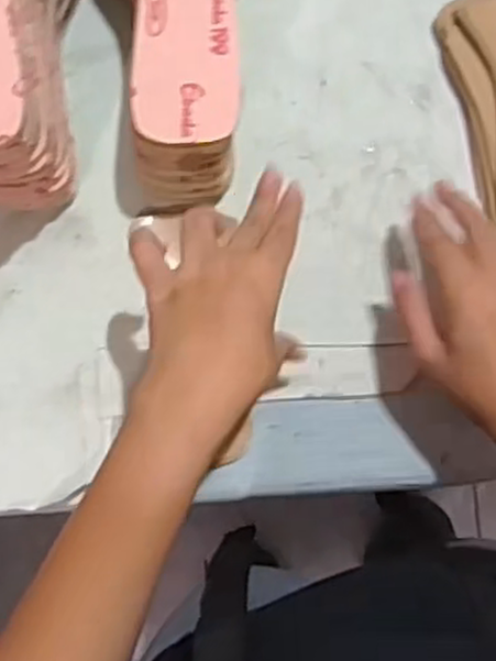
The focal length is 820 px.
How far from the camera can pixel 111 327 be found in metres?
0.515

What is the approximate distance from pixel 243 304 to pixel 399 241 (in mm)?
167

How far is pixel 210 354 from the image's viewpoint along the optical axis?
1.222 ft

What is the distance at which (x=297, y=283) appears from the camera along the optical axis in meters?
0.517

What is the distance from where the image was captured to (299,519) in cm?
124.5

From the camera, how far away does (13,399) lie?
1.684ft

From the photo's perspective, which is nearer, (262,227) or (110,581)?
(110,581)

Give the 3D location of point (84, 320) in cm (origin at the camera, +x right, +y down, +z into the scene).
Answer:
(-10.4, -0.6, 51.5)

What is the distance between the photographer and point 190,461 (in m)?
0.361

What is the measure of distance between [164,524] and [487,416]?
175mm

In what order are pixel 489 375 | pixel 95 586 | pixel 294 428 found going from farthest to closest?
1. pixel 294 428
2. pixel 489 375
3. pixel 95 586

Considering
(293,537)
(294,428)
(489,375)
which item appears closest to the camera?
(489,375)

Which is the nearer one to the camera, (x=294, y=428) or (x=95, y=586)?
(x=95, y=586)

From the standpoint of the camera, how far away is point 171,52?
0.439m

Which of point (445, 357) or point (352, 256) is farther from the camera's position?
point (352, 256)

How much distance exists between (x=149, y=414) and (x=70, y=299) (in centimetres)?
17.3

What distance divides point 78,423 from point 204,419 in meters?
0.168

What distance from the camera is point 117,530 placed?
13.87 inches

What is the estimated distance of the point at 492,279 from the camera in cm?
43.2

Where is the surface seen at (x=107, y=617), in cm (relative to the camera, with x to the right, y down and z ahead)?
(-6.0, 12.1, 34.8)

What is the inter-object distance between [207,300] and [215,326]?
1.4 centimetres

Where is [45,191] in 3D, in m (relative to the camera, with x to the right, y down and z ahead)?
(-0.125, -0.086, 0.493)

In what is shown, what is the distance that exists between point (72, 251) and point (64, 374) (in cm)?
8.0
